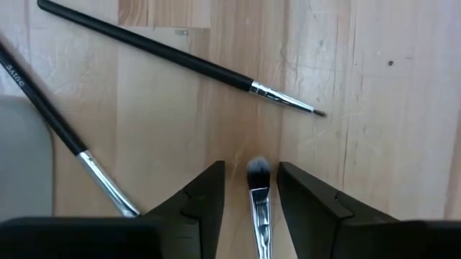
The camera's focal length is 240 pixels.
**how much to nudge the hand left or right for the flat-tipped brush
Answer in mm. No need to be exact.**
2 right

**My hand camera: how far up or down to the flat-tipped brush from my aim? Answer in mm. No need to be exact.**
13 down

